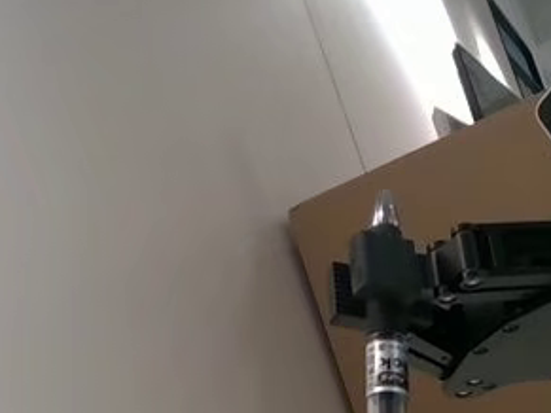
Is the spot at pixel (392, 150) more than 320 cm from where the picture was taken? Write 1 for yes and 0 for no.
0

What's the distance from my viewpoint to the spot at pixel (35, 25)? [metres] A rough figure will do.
0.81 m

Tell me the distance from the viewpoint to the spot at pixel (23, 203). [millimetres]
703 mm

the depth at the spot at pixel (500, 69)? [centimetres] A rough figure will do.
345 cm

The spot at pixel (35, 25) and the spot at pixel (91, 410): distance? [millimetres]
398 mm

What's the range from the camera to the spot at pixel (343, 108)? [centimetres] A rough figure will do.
151 cm

